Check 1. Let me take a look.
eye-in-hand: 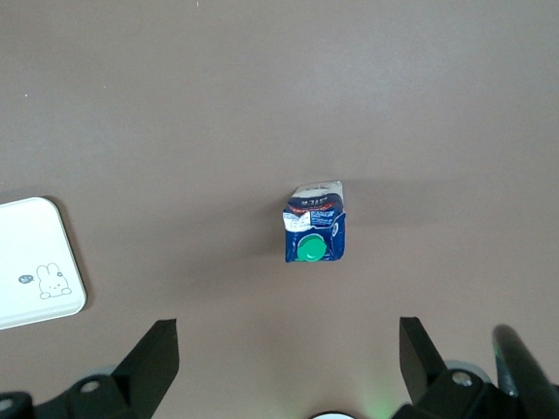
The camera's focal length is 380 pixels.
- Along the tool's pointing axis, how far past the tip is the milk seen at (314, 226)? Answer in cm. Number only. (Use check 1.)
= 27.6
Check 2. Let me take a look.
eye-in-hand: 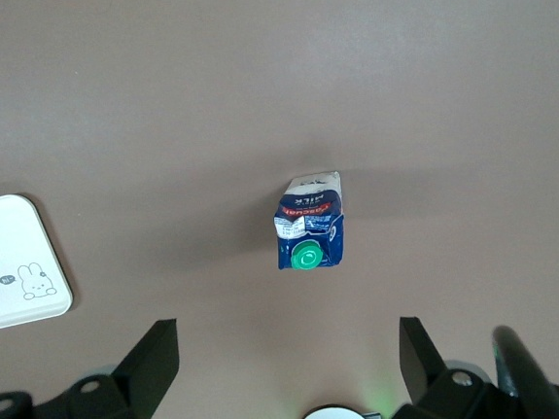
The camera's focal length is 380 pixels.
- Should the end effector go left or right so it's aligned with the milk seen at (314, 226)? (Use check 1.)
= right
